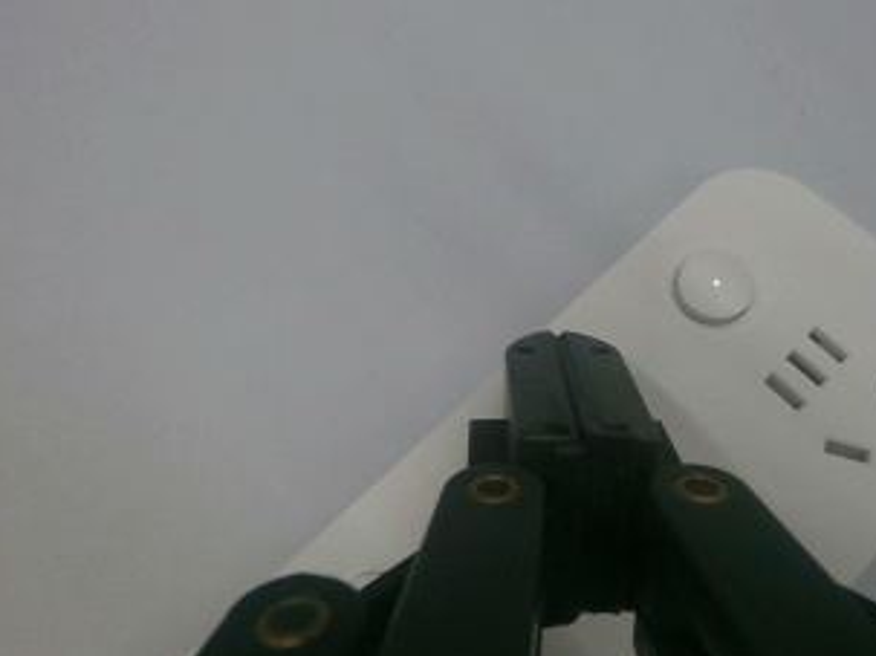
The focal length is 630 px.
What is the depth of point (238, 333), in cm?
15.0
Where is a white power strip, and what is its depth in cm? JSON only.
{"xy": [810, 362], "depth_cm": 11.4}
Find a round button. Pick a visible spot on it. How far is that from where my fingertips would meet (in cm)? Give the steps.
Where the fingertips would meet: pixel (537, 383), depth: about 11.2 cm
Round button: pixel (712, 275), depth: about 11.8 cm
Ahead = object depth - fingertip depth = 11.8 - 11.2 = 0.6 cm
Right of the fingertips: about 3.3 cm
Down from the fingertips: about -2.0 cm
Straight-line distance = sqrt(ahead^2 + right^2 + down^2) = sqrt(0.6^2 + 3.3^2 + (-2.0)^2) = 3.9 cm
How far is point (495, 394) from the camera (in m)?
0.098
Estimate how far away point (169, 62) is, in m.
0.177
